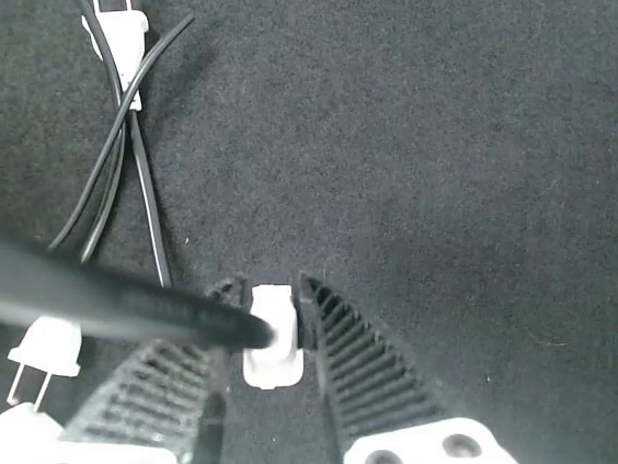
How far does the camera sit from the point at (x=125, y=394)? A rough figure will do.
9 cm.
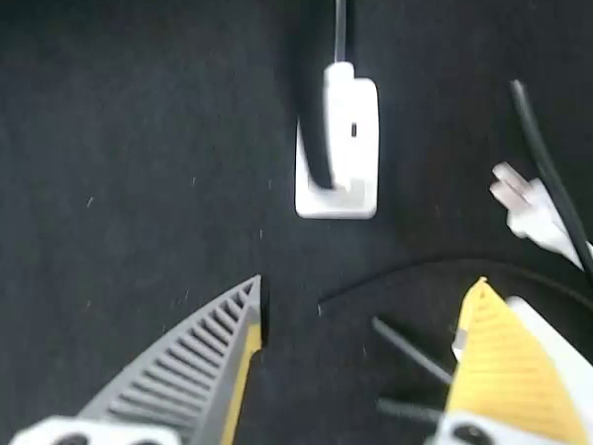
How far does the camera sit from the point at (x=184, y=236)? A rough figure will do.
18 cm.
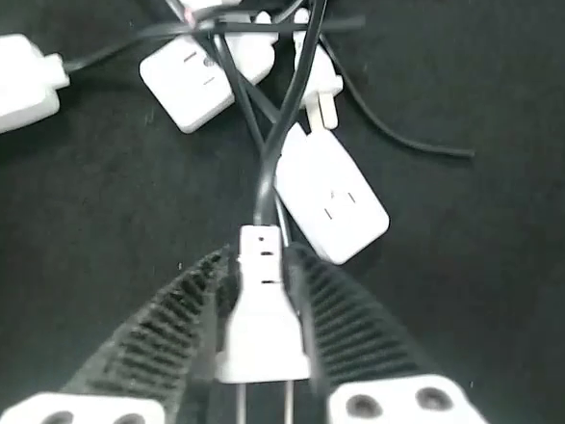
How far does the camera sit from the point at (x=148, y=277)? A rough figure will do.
18 cm.
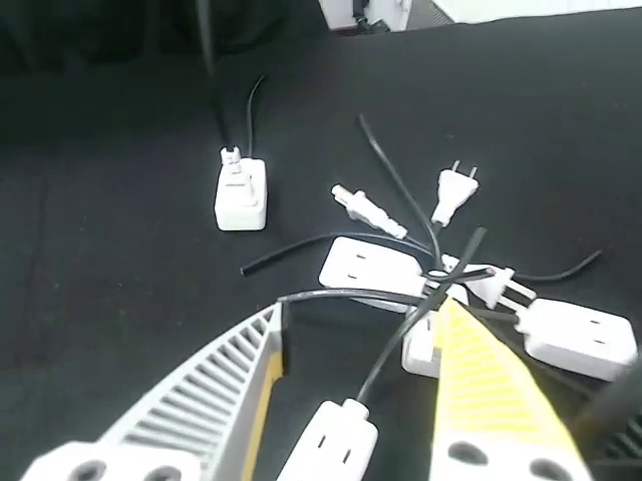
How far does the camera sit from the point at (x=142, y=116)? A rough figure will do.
36 cm.
